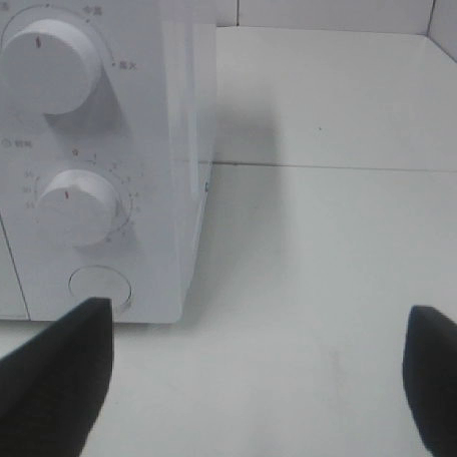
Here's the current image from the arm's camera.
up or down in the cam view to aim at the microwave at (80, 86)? Go up to aim at the microwave.
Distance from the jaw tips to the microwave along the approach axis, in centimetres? 12.0 centimeters.
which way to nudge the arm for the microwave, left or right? Left, judging by the image.
